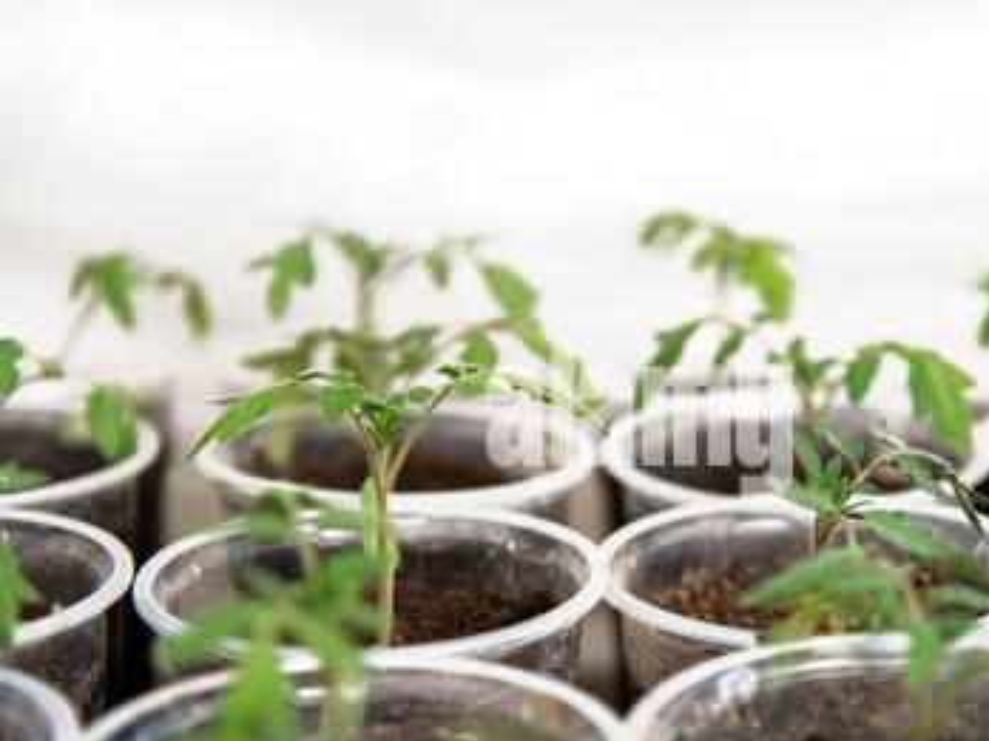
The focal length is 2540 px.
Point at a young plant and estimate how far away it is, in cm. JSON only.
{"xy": [376, 435], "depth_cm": 41.6}
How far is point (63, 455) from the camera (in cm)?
56.3
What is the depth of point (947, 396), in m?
0.464
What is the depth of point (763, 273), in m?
0.528
